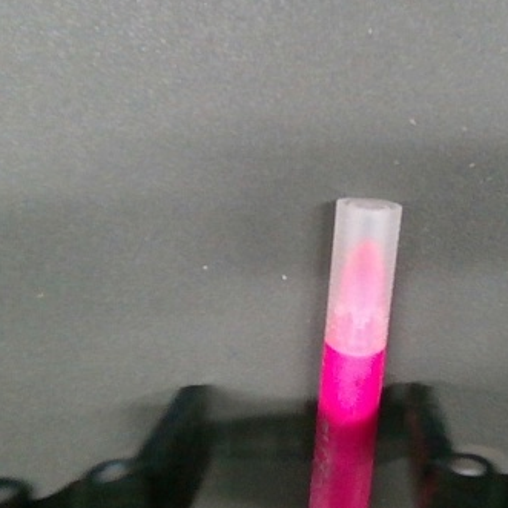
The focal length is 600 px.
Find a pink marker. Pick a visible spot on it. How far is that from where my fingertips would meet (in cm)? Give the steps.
Where the fingertips would meet: at (308, 443), depth ≈ 16.4 cm
Pink marker: at (366, 223), depth ≈ 13.9 cm
Forward = object depth - fingertip depth = 13.9 - 16.4 = -2.5 cm
Right of the fingertips ≈ 1.5 cm
Down from the fingertips ≈ -6.1 cm
Total distance = √(forward² + right² + down²) = √((-2.5)² + 1.5² + (-6.1)²) = 6.8 cm
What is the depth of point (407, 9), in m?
0.13
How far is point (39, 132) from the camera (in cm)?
13.6
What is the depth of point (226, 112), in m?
0.14
